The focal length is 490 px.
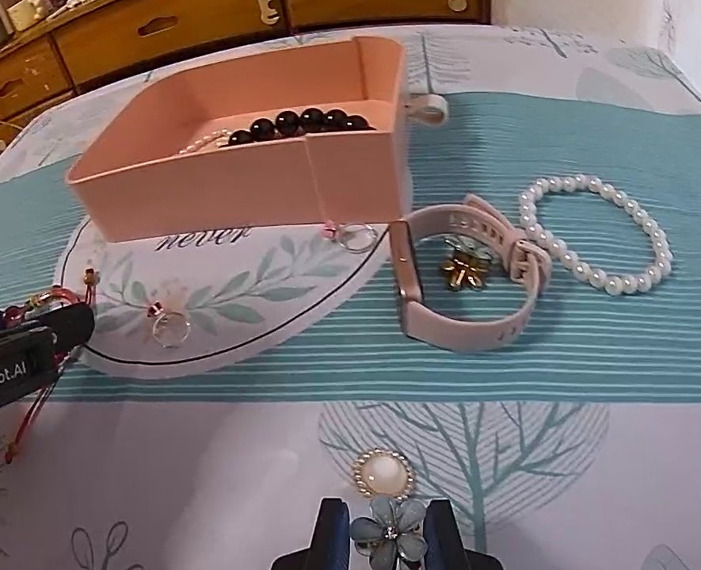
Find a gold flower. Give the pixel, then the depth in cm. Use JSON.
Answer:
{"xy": [465, 271], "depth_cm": 19.3}

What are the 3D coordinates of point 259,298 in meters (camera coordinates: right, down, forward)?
(-0.039, 0.005, 0.205)

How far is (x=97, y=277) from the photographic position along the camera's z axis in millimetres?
238

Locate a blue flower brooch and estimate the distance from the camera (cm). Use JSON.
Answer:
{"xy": [390, 546], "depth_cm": 12.5}

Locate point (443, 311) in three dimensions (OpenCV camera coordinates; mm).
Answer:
(36, 10, 186)

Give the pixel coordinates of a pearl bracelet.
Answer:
(600, 243)

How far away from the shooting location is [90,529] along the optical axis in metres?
0.145

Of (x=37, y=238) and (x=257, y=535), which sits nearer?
(x=257, y=535)

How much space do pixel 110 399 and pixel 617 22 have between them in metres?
0.590

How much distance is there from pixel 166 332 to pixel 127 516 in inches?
3.18

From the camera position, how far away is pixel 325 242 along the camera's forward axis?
22.1 cm

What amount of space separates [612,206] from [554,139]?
0.066 m

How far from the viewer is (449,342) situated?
6.56 inches

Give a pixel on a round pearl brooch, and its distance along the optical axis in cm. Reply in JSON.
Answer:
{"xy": [382, 475], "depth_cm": 14.3}

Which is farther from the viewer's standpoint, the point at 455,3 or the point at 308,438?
the point at 455,3

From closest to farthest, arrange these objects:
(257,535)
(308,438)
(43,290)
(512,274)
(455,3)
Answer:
(257,535)
(308,438)
(512,274)
(43,290)
(455,3)

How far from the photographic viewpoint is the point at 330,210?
0.733 ft

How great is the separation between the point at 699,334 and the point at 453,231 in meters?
0.114

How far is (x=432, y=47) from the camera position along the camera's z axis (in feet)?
1.241

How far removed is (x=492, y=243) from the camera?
0.199 metres

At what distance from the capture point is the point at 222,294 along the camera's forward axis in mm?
210
